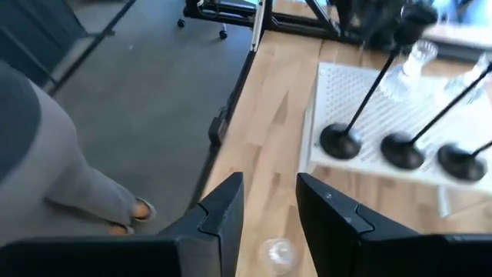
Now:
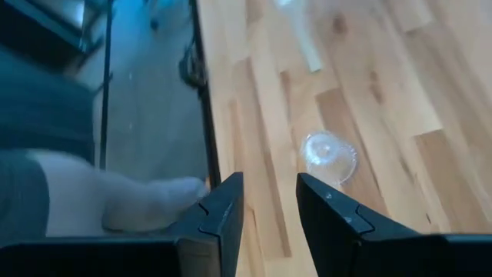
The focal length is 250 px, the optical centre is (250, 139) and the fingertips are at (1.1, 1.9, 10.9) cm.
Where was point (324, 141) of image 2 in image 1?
[284, 245]
